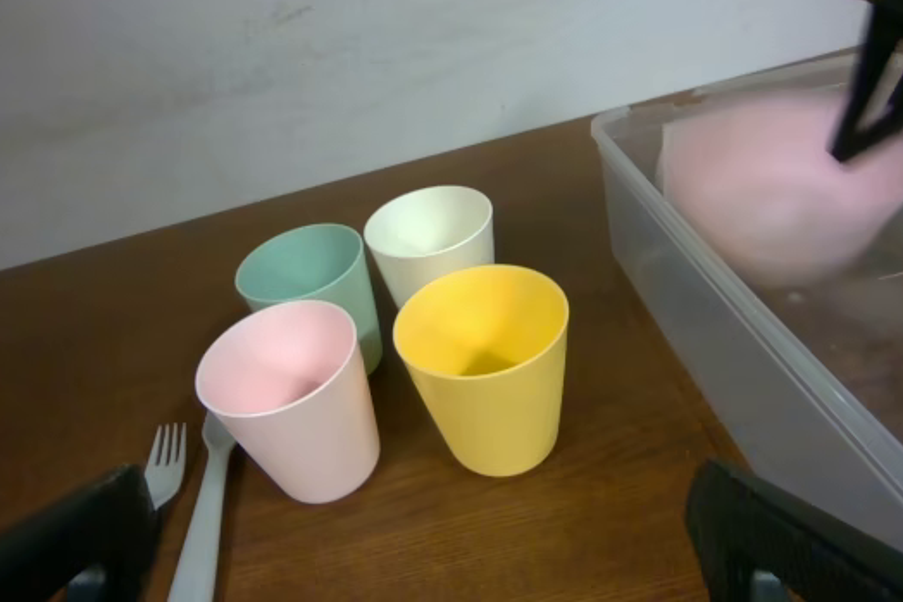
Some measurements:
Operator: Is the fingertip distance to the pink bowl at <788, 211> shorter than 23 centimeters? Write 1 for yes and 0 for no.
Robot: 0
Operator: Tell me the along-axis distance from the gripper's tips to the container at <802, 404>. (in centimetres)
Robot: Something like 9.5 centimeters.
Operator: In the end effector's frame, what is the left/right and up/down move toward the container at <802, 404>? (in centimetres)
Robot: Go 13.8 centimeters right and 5.5 centimeters down.
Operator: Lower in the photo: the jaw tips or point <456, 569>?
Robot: Point <456, 569> is lower in the photo.
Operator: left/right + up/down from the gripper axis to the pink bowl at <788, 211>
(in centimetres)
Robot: Shift 22.2 centimeters right and 3.3 centimeters down.
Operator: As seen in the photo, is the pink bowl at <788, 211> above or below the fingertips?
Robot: In the photo, the pink bowl at <788, 211> is above the fingertips.
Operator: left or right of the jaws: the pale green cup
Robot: Hmm, left.
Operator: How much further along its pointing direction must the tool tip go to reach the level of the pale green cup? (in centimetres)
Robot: 26.6 centimeters ahead.
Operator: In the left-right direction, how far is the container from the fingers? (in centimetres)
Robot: From here, 13.8 centimeters right.
